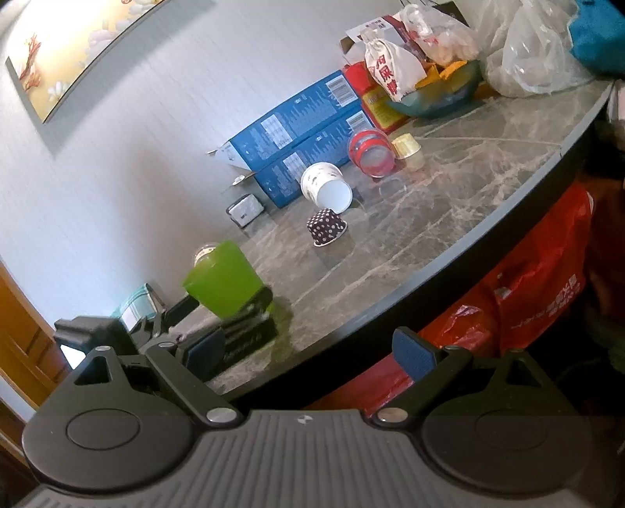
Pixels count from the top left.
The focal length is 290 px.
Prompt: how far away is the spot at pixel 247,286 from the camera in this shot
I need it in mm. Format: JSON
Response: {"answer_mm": 287}

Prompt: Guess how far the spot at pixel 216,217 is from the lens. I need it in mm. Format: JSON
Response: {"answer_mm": 917}

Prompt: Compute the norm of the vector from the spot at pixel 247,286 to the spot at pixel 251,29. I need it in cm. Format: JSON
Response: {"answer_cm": 88.8}

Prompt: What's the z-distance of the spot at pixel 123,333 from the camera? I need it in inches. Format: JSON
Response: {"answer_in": 5.9}

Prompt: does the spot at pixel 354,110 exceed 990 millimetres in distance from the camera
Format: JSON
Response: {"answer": false}

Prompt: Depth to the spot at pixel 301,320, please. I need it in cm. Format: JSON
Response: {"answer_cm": 25.9}

